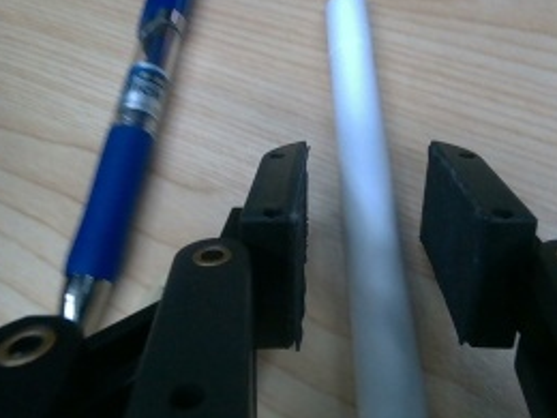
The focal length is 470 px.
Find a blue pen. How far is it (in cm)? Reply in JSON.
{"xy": [95, 254], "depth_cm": 10.3}
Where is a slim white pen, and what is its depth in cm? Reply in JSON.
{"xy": [386, 356], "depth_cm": 7.8}
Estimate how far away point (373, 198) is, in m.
0.092
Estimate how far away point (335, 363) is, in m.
0.098
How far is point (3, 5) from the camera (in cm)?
16.0
